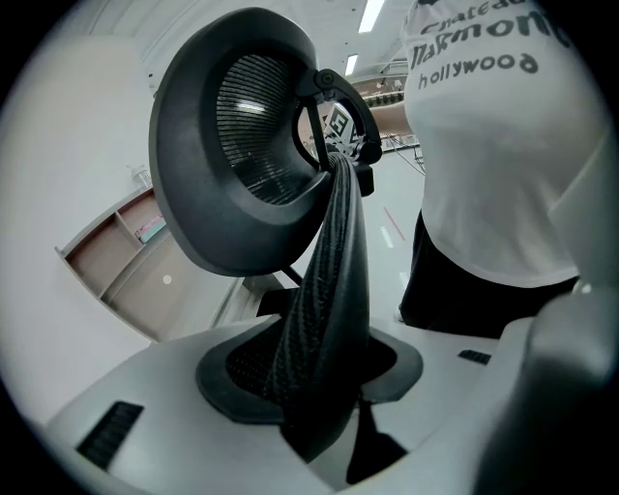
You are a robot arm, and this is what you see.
<question>Estimate depth: the point at column 388, row 174. Roughly is fine. Tell me briefly.</question>
<answer>The distance between the lens and the point at column 388, row 174 is 2.71 m.</answer>
<question>Estimate depth: the point at column 188, row 288. Roughly is fine. Tell me briefly.</question>
<answer>The distance between the lens and the point at column 188, row 288 is 0.73 m.</answer>
<question>Estimate depth: the point at column 212, row 326. Roughly is fine. Tell me briefly.</question>
<answer>The distance between the lens and the point at column 212, row 326 is 0.47 m.</answer>
<question>Estimate depth: the point at column 201, row 305. Roughly is fine. Tell me briefly.</question>
<answer>The distance between the lens and the point at column 201, row 305 is 0.57 m.</answer>
